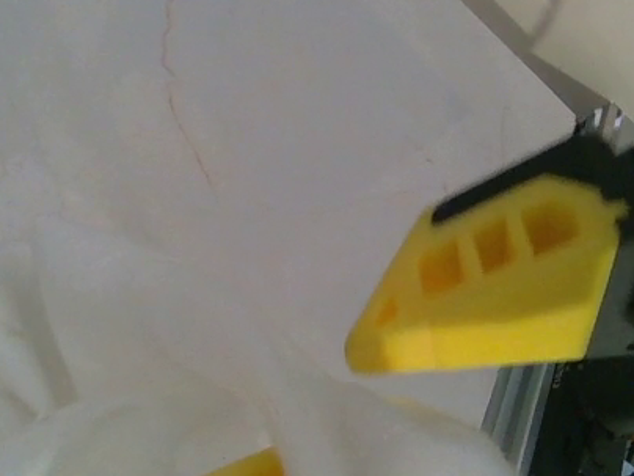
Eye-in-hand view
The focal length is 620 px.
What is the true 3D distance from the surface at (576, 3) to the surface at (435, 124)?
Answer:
9 inches
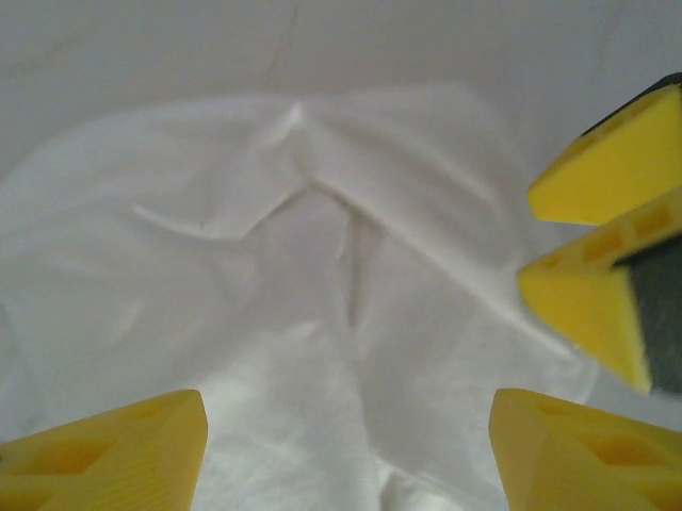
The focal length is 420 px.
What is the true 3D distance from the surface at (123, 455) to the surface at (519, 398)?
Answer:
3 inches
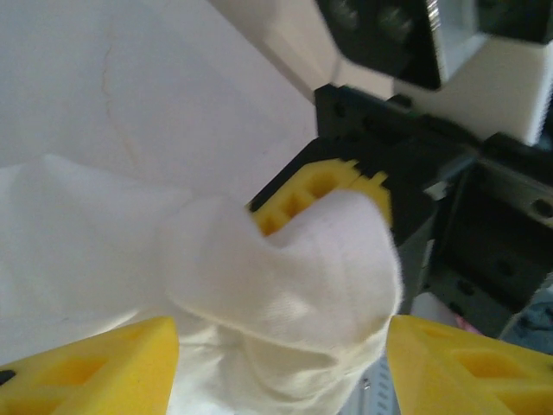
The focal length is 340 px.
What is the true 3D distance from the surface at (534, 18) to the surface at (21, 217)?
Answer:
11 inches
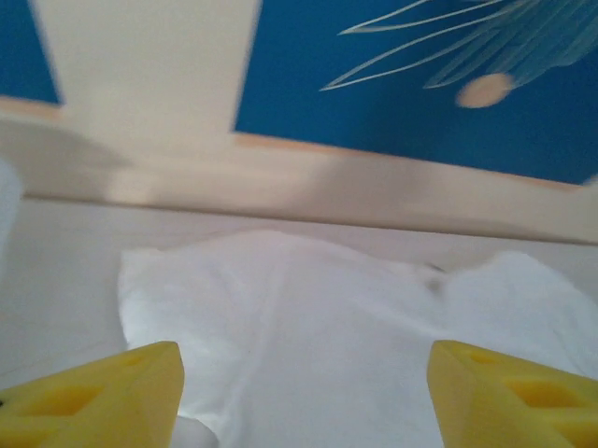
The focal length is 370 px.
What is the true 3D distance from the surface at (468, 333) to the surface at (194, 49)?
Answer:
16 inches
